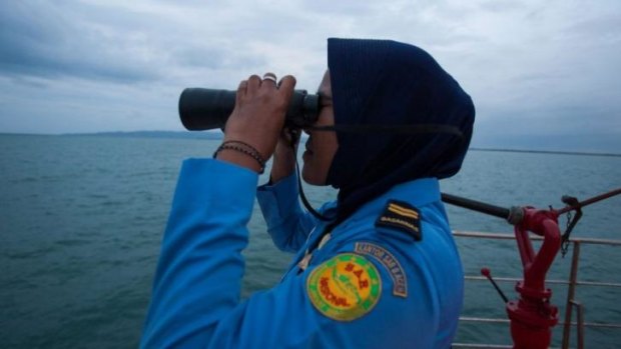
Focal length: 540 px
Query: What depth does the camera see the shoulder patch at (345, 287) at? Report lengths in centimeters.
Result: 61.0 cm.
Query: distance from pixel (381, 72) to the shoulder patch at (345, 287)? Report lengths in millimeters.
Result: 310 mm.
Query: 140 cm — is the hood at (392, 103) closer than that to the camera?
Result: Yes.
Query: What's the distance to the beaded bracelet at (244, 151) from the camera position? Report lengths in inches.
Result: 27.9 in.
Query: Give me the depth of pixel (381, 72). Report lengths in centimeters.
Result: 75.2 cm.
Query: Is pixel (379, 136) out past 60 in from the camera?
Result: No.
